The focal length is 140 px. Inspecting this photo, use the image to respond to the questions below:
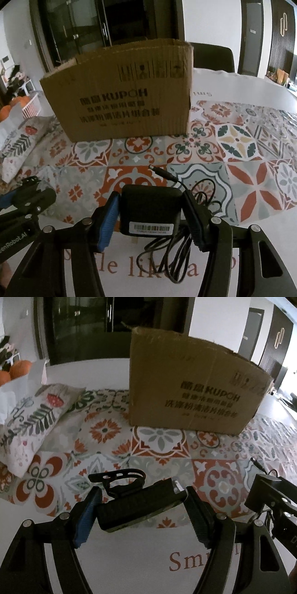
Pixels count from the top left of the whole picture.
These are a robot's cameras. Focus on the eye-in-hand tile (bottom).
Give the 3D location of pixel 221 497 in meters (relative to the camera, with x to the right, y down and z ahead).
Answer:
(0.106, 0.072, 0.170)

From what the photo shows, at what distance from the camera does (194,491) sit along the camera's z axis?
0.099 metres

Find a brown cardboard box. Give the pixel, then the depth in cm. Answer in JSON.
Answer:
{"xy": [192, 388], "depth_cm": 17.4}

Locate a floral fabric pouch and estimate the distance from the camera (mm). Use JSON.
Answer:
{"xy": [29, 424], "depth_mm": 154}

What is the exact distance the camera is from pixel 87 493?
15.5 centimetres

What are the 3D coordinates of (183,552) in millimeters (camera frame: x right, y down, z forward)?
(42, 121, 122)

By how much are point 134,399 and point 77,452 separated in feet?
0.372

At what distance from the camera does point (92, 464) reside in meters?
0.182

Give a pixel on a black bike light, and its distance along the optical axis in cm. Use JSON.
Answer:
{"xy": [139, 505], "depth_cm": 9.1}

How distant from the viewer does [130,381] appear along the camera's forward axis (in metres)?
0.168

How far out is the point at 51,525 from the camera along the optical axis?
0.056 meters

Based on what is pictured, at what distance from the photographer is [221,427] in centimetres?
23.7

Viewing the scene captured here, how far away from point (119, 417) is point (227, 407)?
18.8cm

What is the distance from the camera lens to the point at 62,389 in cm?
21.7

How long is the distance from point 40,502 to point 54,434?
0.409 ft

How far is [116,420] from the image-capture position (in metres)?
0.243

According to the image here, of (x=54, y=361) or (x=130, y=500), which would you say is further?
(x=54, y=361)

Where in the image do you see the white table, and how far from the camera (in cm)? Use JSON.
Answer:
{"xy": [134, 559], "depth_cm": 11.4}

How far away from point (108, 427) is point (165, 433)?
97 millimetres

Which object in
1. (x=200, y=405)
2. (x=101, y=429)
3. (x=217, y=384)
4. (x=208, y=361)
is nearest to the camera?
(x=208, y=361)

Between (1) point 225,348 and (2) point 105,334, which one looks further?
(2) point 105,334
